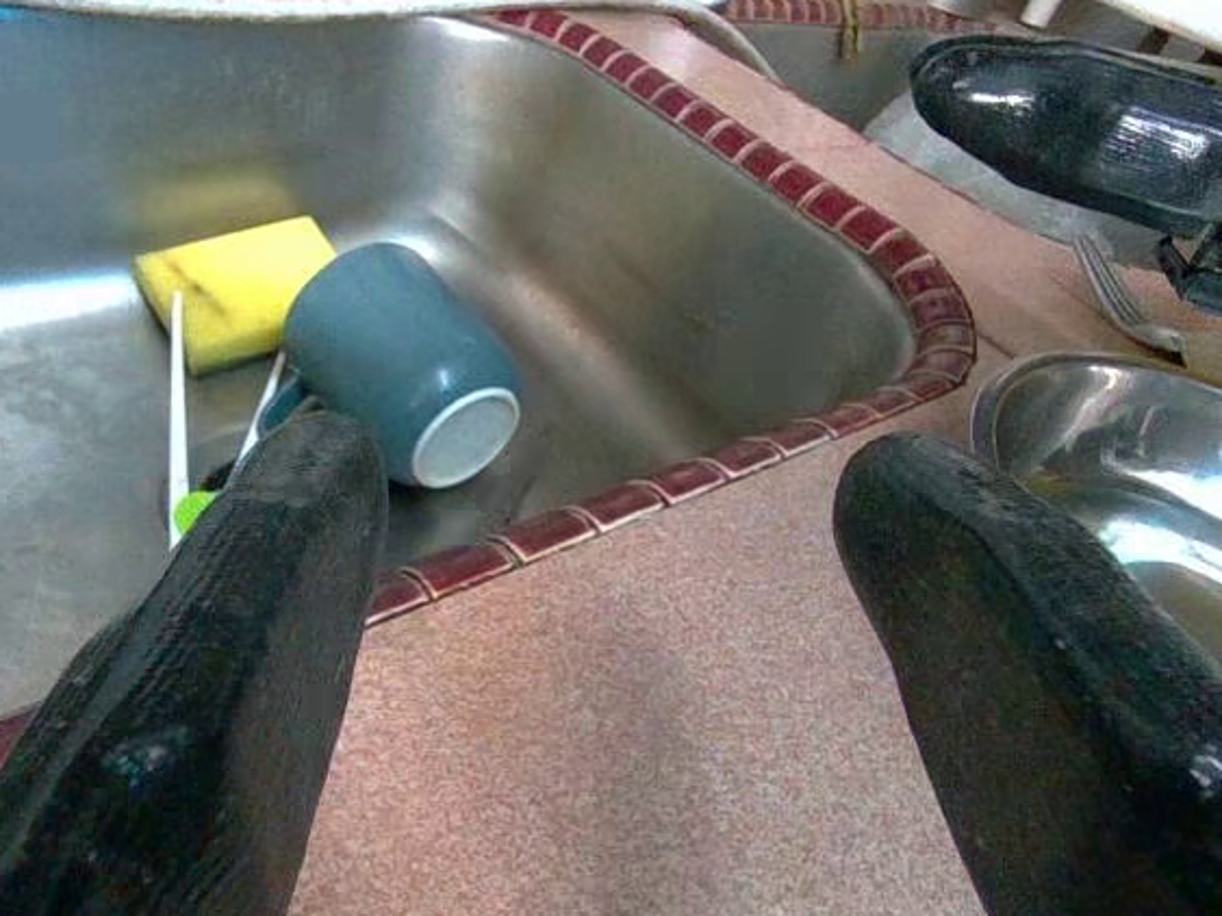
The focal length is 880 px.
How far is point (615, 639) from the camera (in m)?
0.159
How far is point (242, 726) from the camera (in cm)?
6.2
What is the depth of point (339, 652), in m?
0.086
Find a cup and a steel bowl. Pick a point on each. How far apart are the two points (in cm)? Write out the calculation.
Cup: pixel (387, 346), depth ≈ 36.8 cm
Steel bowl: pixel (1131, 443), depth ≈ 22.3 cm
Difference across the image ≈ 22.1 cm
Depth difference = 36.8 - 22.3 = 14.5 cm
Distance = sqrt(difference across the image^2 + depth difference^2) = sqrt(22.1^2 + 14.5^2) = 26.4 cm
